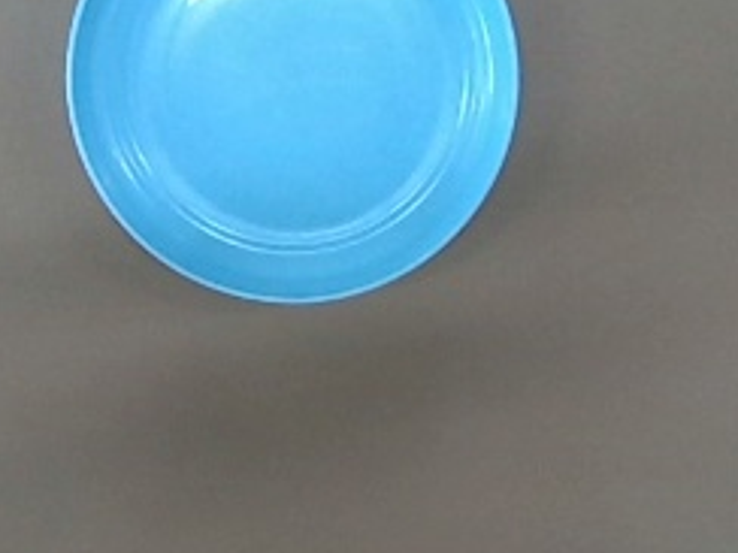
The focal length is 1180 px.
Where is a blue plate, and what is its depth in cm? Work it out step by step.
Location: (291, 55)
Opposite edges: (68, 77), (515, 77)
Size in pixels = 515 − 68 = 447 px
Actual size ≈ 19.6 cm
Depth = focal length × actual size ÷ size in pixels = 1180 × 19.6 ÷ 447 = 51.7 cm
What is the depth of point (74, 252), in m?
0.550
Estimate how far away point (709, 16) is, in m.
0.538
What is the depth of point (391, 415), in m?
0.573
